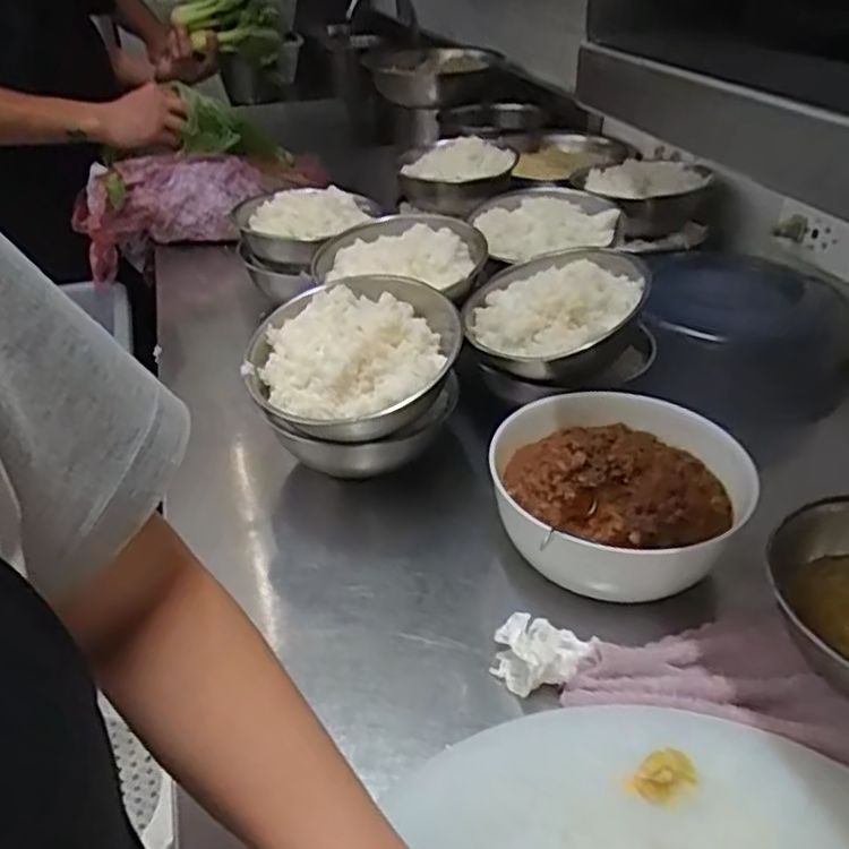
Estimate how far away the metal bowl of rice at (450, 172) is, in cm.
106.4
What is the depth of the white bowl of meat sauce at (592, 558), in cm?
57.0
